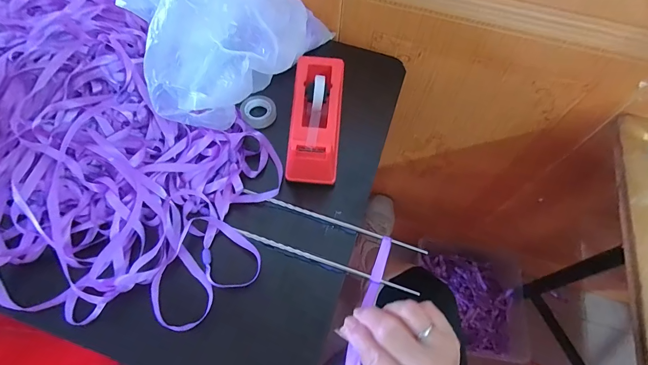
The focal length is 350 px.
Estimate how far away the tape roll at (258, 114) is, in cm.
47.1
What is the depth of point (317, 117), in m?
0.396
